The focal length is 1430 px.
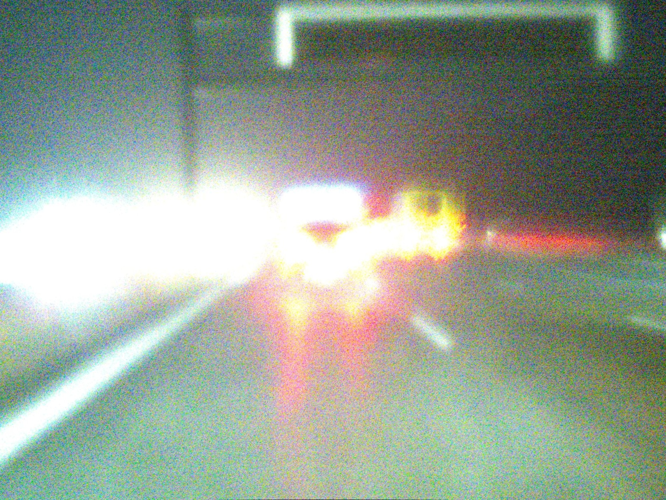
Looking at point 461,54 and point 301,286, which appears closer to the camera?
point 301,286

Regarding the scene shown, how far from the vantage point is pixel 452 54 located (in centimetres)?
5419

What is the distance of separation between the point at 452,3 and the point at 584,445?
45.3 meters

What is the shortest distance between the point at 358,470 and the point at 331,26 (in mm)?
46485

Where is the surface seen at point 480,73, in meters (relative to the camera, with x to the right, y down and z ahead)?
(5.64, -6.69, 54.63)

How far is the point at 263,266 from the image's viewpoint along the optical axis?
99.2 feet

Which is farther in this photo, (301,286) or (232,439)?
(301,286)

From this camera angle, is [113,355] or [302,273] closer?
[113,355]

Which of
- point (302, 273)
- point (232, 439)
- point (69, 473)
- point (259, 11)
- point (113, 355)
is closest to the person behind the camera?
point (69, 473)

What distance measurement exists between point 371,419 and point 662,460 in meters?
2.56

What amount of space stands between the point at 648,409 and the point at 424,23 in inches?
1707

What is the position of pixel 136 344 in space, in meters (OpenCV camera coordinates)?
(-2.42, 1.16, 17.53)

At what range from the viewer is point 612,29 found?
2130 inches

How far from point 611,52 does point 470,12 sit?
18.2 ft

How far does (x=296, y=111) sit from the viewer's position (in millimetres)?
54385

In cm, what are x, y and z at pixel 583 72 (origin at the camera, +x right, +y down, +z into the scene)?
(957, -675, 5458)

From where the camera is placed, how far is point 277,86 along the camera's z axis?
178ft

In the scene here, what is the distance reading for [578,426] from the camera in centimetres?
1088

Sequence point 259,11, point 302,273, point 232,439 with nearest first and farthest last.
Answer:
point 232,439
point 302,273
point 259,11

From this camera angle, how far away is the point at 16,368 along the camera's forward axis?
14098 millimetres

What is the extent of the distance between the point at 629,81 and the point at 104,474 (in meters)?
47.9

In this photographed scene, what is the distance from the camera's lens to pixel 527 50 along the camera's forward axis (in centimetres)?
5435

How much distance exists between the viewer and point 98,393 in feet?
42.6
